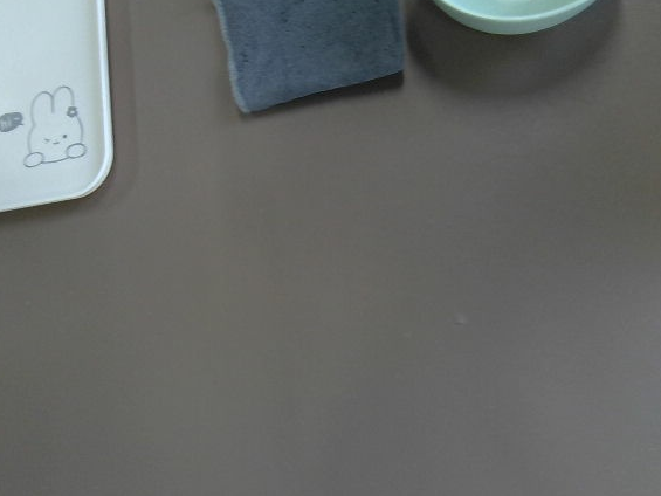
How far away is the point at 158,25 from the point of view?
427 mm

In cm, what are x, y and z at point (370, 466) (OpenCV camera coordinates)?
(2.6, 14.1, 35.0)

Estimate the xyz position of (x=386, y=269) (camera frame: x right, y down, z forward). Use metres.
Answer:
(0.037, 0.014, 0.362)

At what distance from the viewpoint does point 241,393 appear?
0.38 meters

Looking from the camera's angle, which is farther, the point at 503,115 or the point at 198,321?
the point at 198,321

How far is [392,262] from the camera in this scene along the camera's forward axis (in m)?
0.36

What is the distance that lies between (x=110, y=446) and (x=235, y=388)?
10.8 centimetres

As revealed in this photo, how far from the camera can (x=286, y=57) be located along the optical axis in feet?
1.27

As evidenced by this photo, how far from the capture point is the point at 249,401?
0.37 m

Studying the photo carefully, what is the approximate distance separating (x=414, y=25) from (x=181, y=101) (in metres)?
0.18

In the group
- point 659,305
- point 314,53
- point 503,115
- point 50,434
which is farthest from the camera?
point 50,434

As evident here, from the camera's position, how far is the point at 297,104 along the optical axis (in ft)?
1.28

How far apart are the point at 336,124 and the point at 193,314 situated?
171 mm

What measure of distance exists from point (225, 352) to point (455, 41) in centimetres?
26.8

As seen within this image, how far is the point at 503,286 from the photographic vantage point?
343mm

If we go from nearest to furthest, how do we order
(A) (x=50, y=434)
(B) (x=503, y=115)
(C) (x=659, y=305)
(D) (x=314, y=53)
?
(C) (x=659, y=305) < (B) (x=503, y=115) < (D) (x=314, y=53) < (A) (x=50, y=434)

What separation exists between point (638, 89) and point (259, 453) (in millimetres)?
340

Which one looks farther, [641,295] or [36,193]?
[36,193]

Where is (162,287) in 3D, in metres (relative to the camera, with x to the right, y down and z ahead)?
(-0.125, 0.029, 0.400)

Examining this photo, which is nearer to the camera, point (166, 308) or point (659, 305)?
point (659, 305)

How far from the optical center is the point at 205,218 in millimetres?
398

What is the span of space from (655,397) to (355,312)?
184 millimetres

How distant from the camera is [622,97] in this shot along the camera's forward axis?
33.9 centimetres
